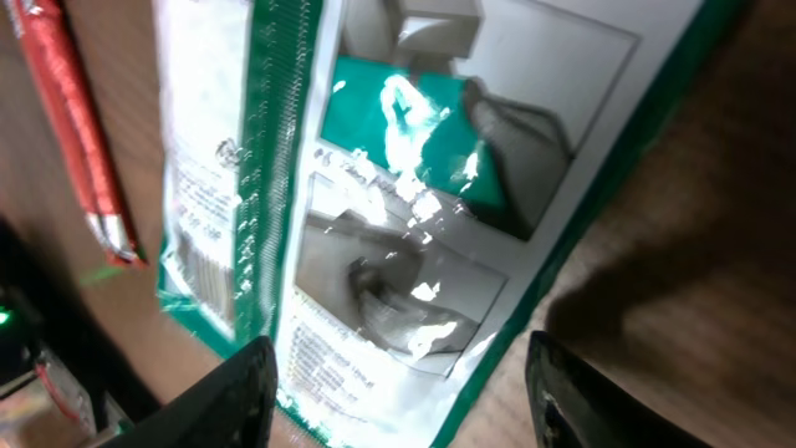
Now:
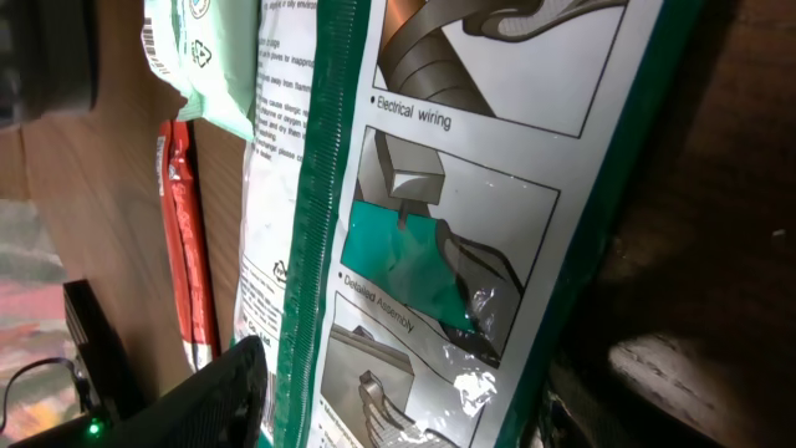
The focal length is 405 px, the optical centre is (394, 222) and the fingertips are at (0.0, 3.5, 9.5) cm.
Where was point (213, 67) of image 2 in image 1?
out of view
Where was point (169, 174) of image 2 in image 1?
[27, 7]
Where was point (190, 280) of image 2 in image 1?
[82, 144]
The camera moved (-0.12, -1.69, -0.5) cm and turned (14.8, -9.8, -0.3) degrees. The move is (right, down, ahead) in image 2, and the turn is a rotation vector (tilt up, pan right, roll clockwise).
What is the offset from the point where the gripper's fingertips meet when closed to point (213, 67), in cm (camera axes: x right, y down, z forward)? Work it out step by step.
Match in image 1: out of view, so can't triangulate
Depth by eye ≈ 13.8 cm
Right of the camera = (x − centre x) × depth ÷ focal length = (213 − 394) × 13.8 ÷ 405 = -6.2 cm
Down from the camera = (y − centre y) × depth ÷ focal length = (67 − 222) × 13.8 ÷ 405 = -5.3 cm
Offset = (right, down, depth) − fingertips = (-6.2, -5.3, 13.8) − (0.0, 3.5, 9.5) = (-6.2, -8.8, 4.3) cm
Would closing now pinch that exact spot? no
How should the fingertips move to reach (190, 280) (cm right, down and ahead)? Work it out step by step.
Match in image 1: (82, 144)
Lens distortion: small
With the camera's turn undone = (82, 144) rotated by (-14.8, 9.8, 0.3) degrees = (184, 251)
Parallax in y = 251 − 280 = -29 px
Pixels from centre = 251 − 222 = 29 px
Depth = (focal length × move down − pixels from centre × move ahead) ÷ parallax = (405 × (-1.69) − 29 × (-0.5)) ÷ (-29) = (-684.45 − (-14.5)) ÷ (-29) = -669.95 ÷ (-29) = 23.1 cm
Right of the camera = (x − centre x) × depth ÷ focal length = (190 − 394) × 23.1 ÷ 405 = -11.6 cm
Down from the camera = (y − centre y) × depth ÷ focal length = (280 − 222) × 23.1 ÷ 405 = 3.3 cm
Offset = (right, down, depth) − fingertips = (-11.6, 3.3, 23.1) − (0.0, 3.5, 9.5) = (-11.6, -0.2, 13.6) cm
Would closing now pinch that exact spot? no
